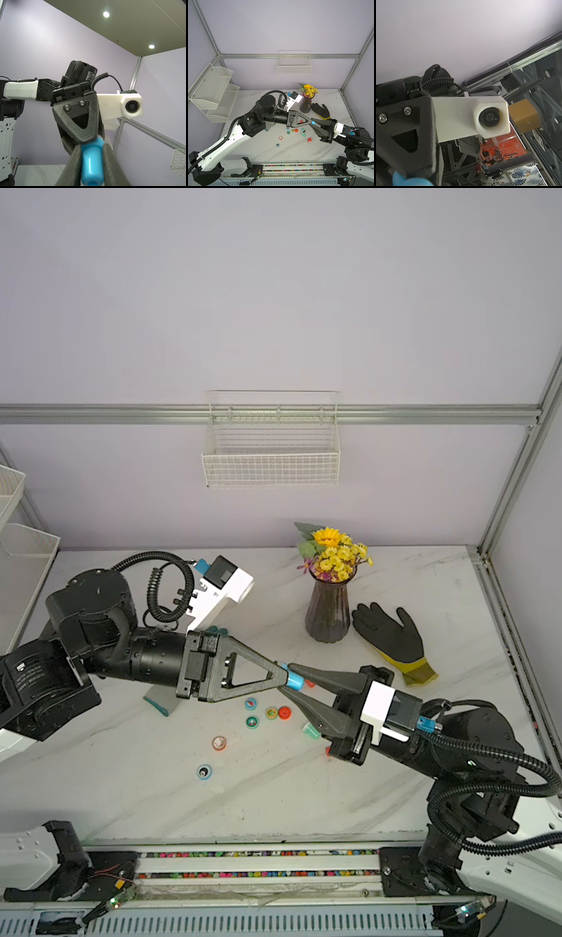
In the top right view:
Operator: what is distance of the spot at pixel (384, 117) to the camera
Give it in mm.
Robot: I'd estimate 128 millimeters.
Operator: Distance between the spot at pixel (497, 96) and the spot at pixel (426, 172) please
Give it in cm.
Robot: Estimated: 12 centimeters.
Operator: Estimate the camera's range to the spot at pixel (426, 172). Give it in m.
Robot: Approximately 0.09 meters.
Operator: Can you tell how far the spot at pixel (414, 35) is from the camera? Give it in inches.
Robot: 23 inches.
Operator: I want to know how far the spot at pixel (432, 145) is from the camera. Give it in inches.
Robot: It's 4 inches away.
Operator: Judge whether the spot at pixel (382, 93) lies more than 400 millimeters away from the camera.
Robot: No.
